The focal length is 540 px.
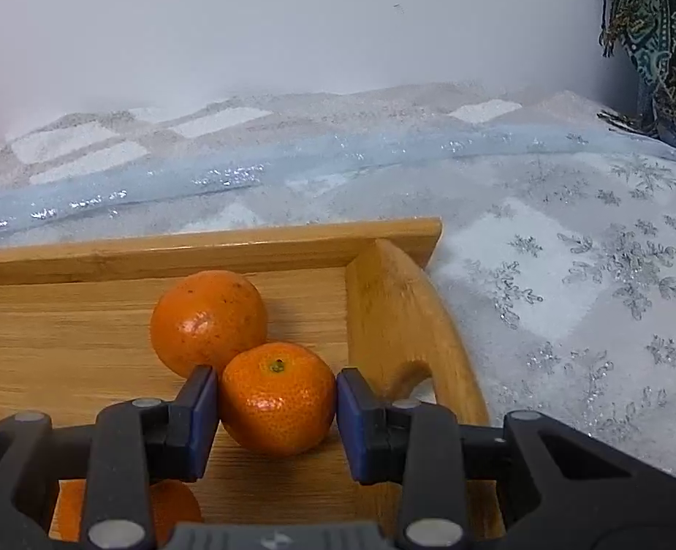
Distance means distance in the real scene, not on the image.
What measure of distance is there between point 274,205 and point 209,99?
11.69 inches

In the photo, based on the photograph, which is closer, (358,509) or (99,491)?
(99,491)

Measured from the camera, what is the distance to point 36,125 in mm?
547

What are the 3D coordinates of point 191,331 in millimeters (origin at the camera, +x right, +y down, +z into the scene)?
(-49, 20, 180)

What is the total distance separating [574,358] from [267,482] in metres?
0.131

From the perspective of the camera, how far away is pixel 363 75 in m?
0.553

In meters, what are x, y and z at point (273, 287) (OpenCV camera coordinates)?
(-0.028, 0.006, 0.236)

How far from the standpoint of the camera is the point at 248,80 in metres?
0.547

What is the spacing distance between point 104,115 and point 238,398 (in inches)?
19.36

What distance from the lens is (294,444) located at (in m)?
0.140

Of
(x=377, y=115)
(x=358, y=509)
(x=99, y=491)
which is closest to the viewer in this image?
(x=99, y=491)

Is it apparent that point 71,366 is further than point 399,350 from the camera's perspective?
Yes

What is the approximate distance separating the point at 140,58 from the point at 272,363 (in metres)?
0.491

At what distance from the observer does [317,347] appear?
0.208 m

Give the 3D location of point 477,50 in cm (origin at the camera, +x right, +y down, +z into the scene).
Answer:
(15.6, -24.0, 54.3)

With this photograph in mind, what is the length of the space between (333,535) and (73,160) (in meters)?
0.438

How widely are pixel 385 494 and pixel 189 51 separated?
0.503 metres

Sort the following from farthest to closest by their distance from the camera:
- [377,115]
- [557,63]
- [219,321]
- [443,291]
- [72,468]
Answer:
[557,63], [377,115], [443,291], [219,321], [72,468]

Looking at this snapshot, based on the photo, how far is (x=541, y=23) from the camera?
0.527 meters

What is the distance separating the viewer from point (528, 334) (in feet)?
0.725

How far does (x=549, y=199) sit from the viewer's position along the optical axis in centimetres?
30.8

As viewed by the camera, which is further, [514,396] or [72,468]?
[514,396]

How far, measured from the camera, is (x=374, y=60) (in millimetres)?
545
